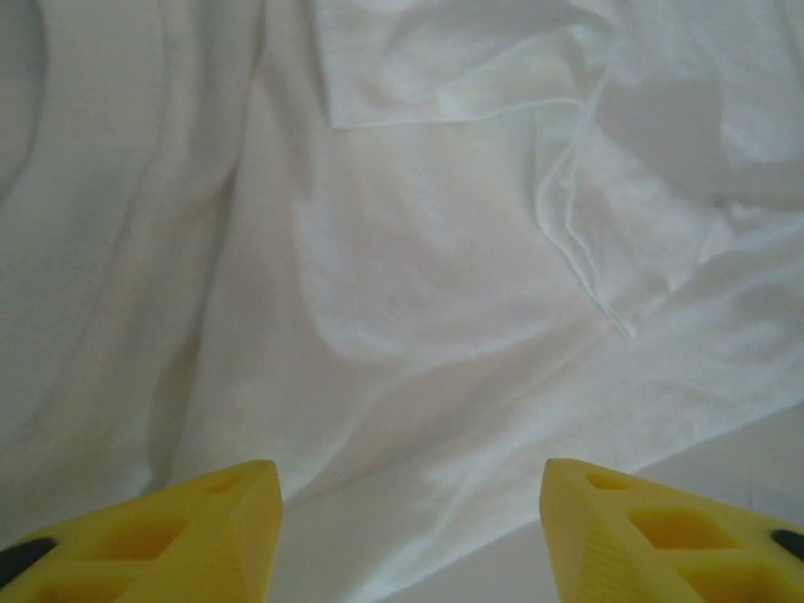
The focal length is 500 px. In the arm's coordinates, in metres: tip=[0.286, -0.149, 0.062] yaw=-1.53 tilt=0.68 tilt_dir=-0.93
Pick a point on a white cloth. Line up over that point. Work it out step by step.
White cloth: at (344, 304)
Spot straight below the gripper: (314, 420)
Offset right in the image: about 0.009 m
Offset up in the image: about 0.030 m
Image right, in the arm's axes = (cos(yaw), sin(yaw)) = (cos(-1.53), sin(-1.53)) = (0.041, -0.999)
Image up, in the arm's axes = (-sin(yaw), cos(yaw)) = (0.999, 0.041)
Move = offset right * image right + offset up * image up = 0.009 * (0.041, -0.999) + 0.030 * (0.999, 0.041) = (0.030, -0.008) m
Goal = tip + move = (0.286, -0.149) + (0.030, -0.008) = (0.316, -0.157) m
Length of the move = sqrt(0.030^2 + (-0.008)^2) = 0.031 m
Lined up before the move (within 0.02 m)? 0.031 >= 0.02, so no
